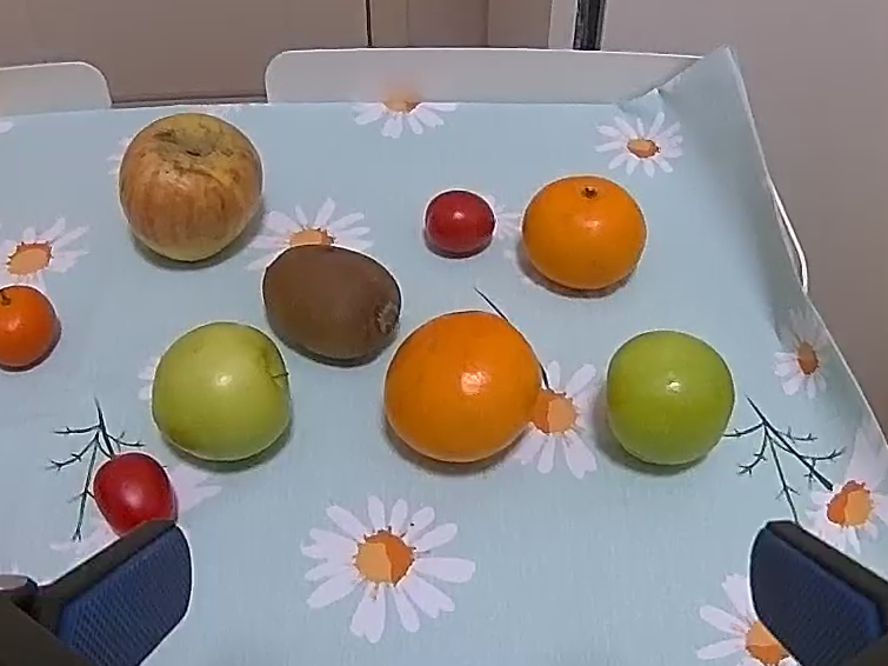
To slide the kiwi toward the large blotchy apple at (x=187, y=173), which way should I push it, left or right, from the camera's view?
Answer: left
Which direction, right or left, is a sideways-moving arm going if it passes over the kiwi before the large blotchy apple at (x=187, y=173)?
Answer: left
To slip past the green apple at (x=670, y=386) without contact, should the gripper travel along the left or right part of the frame?
Answer: left
For a loop over y counting up from 0 in top-left-origin pixel coordinates, which is reached first, the kiwi or the large blotchy apple at (x=187, y=173)?
Answer: the large blotchy apple
